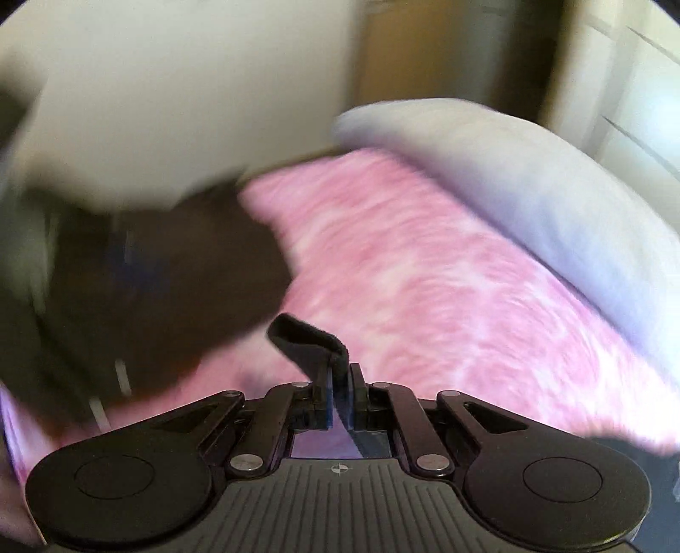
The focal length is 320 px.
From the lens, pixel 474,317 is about 33.4 cm away.
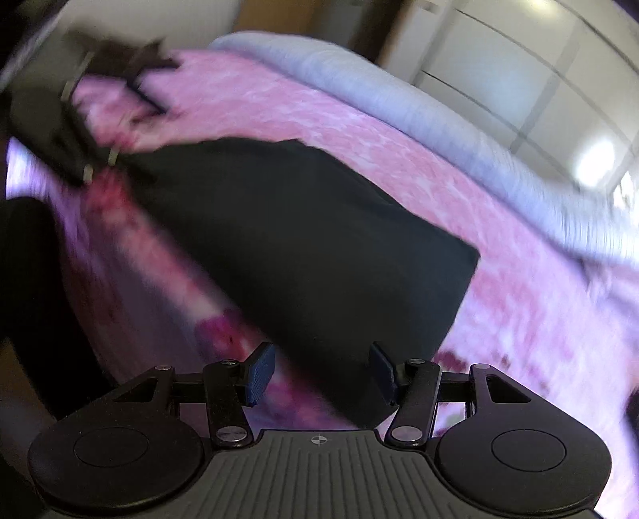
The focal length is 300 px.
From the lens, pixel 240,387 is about 7.7 cm away.
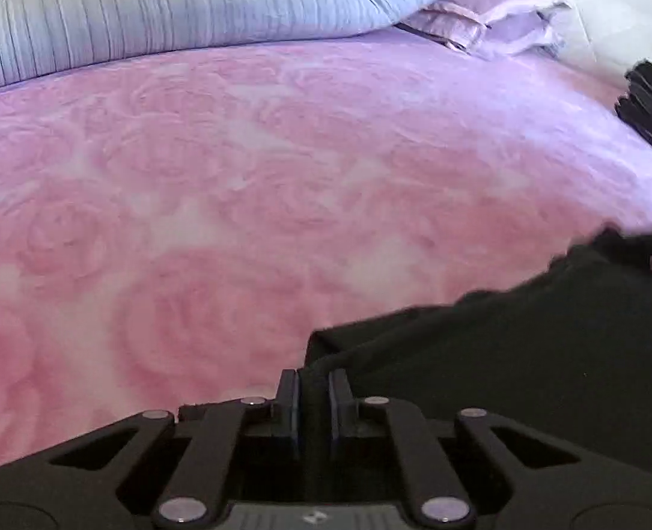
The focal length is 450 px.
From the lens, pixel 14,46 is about 41.4 cm away.
